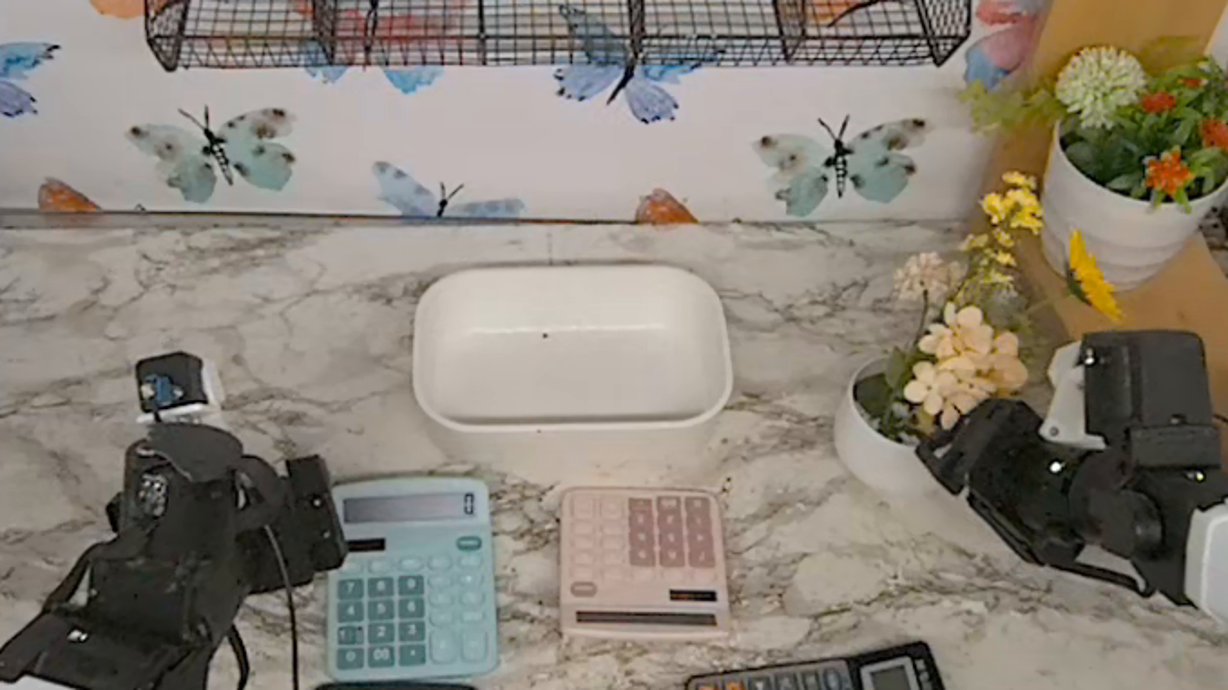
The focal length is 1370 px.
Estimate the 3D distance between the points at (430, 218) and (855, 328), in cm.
39.8
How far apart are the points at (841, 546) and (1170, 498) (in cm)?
35.3
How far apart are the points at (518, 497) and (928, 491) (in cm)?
31.2
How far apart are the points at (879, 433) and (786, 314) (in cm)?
19.2
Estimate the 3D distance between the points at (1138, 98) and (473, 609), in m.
0.611
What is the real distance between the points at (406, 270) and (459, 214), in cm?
9.3
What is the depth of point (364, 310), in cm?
117.2
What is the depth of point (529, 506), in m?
1.045
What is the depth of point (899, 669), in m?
0.925
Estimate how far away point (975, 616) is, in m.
0.988
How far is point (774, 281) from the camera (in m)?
1.192
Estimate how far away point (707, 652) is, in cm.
96.5
